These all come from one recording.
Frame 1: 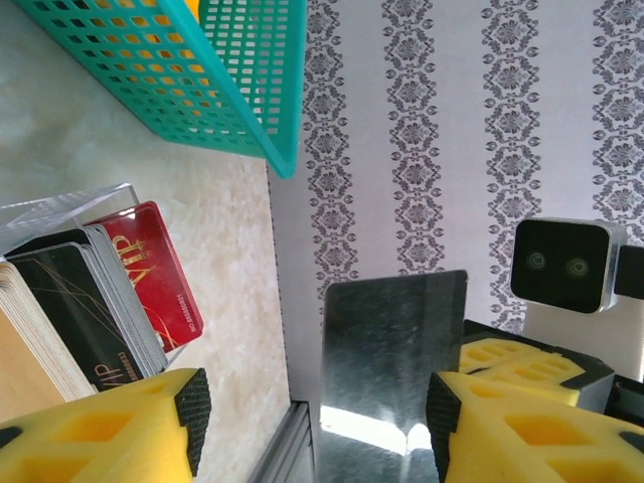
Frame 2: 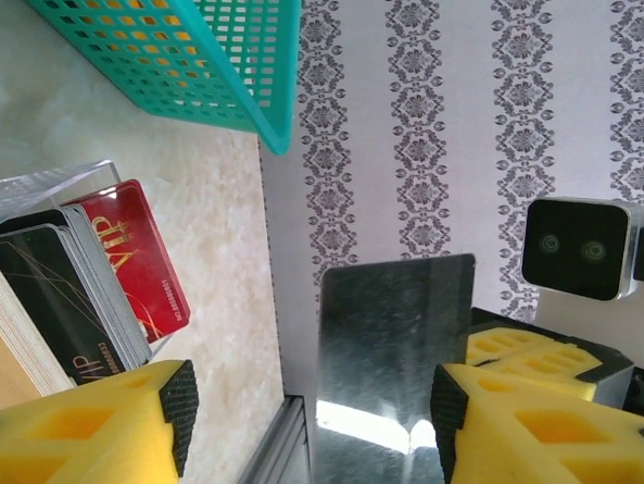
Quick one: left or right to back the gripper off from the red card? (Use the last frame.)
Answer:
right
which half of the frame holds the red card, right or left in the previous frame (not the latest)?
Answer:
left
